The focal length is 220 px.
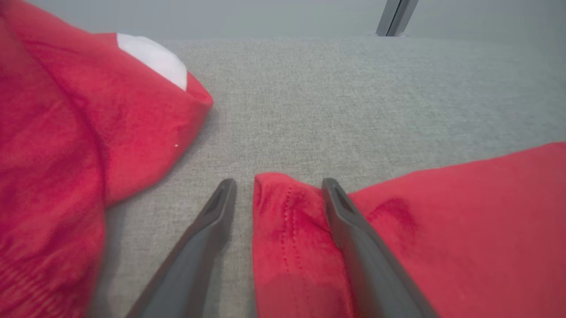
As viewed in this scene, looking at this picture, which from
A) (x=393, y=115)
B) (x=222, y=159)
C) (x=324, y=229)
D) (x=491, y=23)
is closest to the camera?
(x=324, y=229)

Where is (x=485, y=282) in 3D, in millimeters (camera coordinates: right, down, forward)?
(74, 47, 75)

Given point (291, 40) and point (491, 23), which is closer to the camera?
point (291, 40)

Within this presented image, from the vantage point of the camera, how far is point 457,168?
0.110 m

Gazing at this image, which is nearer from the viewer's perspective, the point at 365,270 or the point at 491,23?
the point at 365,270

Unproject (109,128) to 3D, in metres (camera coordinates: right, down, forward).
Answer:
(-0.074, -0.011, 0.093)

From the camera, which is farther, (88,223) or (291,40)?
(291,40)

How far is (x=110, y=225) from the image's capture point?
0.304ft

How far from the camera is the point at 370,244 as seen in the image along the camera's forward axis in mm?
68

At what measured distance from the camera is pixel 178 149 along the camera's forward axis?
4.15 inches

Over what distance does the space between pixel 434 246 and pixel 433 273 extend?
1.0 centimetres

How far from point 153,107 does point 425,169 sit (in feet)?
0.454

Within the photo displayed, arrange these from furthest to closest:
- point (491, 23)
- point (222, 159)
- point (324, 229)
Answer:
point (491, 23)
point (222, 159)
point (324, 229)

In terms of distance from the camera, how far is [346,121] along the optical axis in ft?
0.441

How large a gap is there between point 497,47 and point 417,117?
0.172 metres

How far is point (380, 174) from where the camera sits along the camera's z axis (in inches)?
4.41

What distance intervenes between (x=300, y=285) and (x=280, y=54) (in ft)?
0.557

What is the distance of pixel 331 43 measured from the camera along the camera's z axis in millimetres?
202

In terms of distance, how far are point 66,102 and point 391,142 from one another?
0.152 meters

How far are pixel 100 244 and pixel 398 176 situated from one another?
0.132 m

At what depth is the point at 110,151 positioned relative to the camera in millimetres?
94

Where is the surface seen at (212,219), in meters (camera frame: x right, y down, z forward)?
(-0.025, 0.024, 0.080)

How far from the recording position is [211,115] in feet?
0.440
